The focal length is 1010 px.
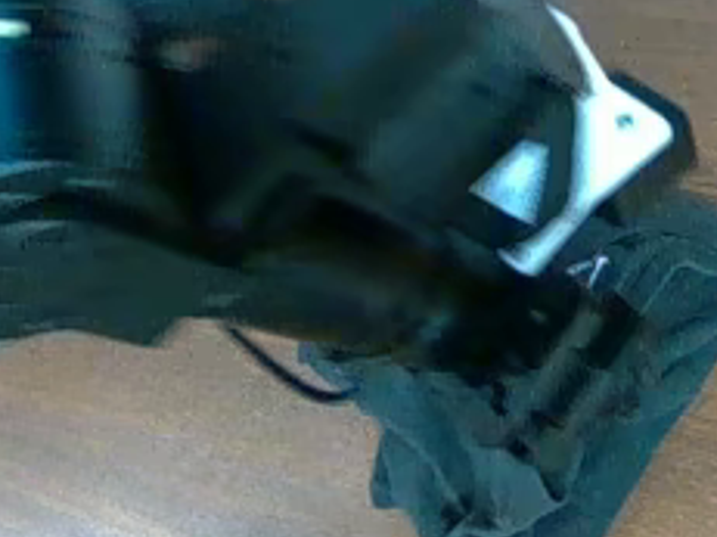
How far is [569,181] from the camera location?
31.9 cm

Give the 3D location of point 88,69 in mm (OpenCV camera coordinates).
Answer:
(-60, -44, 239)

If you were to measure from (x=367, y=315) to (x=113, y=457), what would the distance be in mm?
414

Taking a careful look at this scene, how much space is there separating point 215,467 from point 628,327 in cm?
33.9

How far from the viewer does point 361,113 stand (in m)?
0.245

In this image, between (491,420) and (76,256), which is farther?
(491,420)

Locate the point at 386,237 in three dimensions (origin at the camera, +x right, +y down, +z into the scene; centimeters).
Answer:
(0.9, -0.9, 29.4)

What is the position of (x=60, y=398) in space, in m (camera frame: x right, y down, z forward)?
(-0.200, 0.090, 0.710)

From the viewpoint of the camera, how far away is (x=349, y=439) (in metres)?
0.581

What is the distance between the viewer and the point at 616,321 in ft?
1.151

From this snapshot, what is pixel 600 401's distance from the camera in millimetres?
357

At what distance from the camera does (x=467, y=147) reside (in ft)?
0.834

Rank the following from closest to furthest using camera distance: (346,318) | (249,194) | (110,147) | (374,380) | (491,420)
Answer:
(110,147)
(249,194)
(346,318)
(491,420)
(374,380)

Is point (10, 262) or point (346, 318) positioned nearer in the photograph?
point (10, 262)

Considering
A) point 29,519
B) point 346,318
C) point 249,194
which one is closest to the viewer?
point 249,194

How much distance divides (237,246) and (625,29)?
41.8 centimetres

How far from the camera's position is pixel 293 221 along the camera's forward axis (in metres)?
0.267

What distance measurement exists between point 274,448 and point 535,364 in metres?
0.296

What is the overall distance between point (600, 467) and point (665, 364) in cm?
6.0

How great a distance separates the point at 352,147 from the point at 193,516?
0.415 meters

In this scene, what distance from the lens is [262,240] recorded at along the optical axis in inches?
10.35

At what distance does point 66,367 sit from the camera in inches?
28.32
